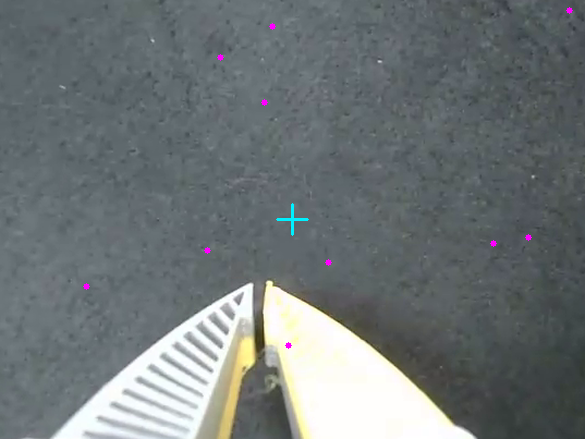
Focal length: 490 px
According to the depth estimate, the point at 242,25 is 160 millimeters from the camera.
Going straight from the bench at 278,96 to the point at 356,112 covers 25 millimeters.
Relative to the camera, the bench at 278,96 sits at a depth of 156 millimeters.
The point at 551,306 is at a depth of 148 millimeters.
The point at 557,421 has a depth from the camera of 143 millimeters.
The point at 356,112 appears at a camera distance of 156 millimeters.
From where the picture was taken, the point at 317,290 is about 146 millimeters away.
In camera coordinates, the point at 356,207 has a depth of 151 millimeters.
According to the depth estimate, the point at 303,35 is 160 millimeters from the camera.
